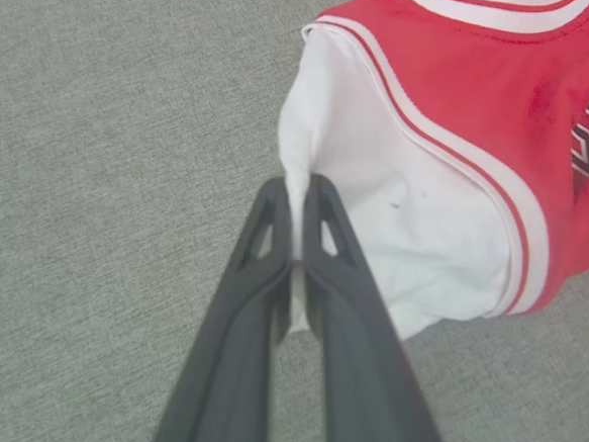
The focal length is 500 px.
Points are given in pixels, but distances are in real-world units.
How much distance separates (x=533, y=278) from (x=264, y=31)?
0.171 meters

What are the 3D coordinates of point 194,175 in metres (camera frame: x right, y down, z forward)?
(-0.044, -0.020, 0.221)

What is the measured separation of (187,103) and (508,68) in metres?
0.150

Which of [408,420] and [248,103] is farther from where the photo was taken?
[248,103]

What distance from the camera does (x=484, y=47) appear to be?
8.58 inches

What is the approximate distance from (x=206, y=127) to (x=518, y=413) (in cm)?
17.5

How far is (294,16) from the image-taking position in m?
0.249

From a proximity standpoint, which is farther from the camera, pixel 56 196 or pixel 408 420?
pixel 56 196

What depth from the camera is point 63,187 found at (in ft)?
0.726

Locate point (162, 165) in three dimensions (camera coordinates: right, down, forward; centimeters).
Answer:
(-5.9, -2.5, 22.3)

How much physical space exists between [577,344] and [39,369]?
0.209 meters

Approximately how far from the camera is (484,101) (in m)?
0.199

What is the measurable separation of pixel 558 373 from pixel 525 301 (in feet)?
0.149

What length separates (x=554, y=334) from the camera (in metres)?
0.199

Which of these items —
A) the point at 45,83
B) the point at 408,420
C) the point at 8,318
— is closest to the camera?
the point at 408,420

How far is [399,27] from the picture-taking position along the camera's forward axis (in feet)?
0.718

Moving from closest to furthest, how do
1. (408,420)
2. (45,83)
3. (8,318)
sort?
1. (408,420)
2. (8,318)
3. (45,83)

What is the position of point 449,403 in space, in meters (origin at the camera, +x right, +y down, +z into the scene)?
(0.058, 0.068, 0.193)

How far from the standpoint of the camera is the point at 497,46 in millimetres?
220

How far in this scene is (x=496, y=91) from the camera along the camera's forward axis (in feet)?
0.667

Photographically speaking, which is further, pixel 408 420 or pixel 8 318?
pixel 8 318

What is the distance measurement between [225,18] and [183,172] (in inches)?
3.57

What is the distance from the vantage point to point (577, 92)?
0.671 feet
